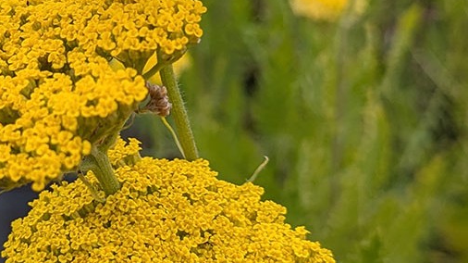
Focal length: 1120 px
the hairy flower stem seen at [179, 113] camera range = 0.312 m
the hairy flower stem seen at [179, 113] width (real) = 0.004 m
